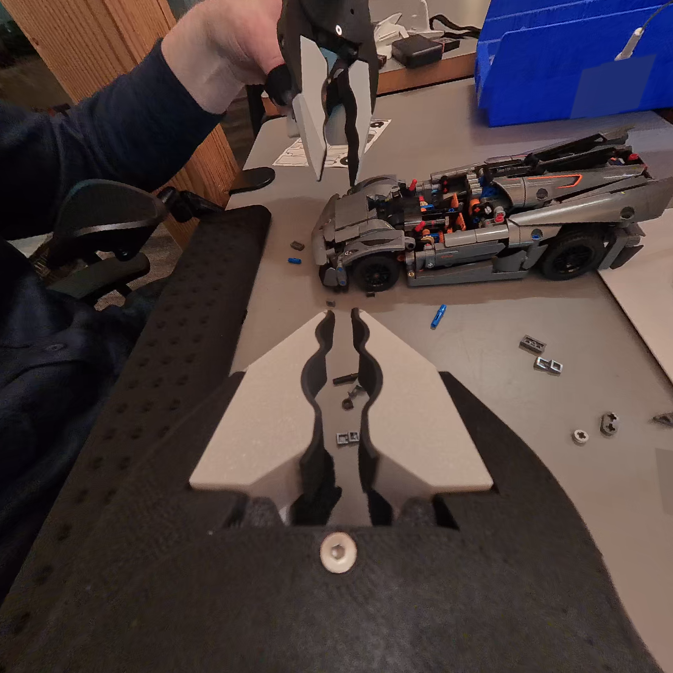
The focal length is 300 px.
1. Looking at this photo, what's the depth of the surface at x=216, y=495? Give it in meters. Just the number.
0.061
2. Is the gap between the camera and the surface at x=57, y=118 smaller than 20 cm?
no
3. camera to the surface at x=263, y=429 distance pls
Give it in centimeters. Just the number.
7.5
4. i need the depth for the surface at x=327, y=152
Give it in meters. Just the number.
0.499
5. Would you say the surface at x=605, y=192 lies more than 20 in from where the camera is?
no
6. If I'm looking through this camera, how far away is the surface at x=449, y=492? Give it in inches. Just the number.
2.4
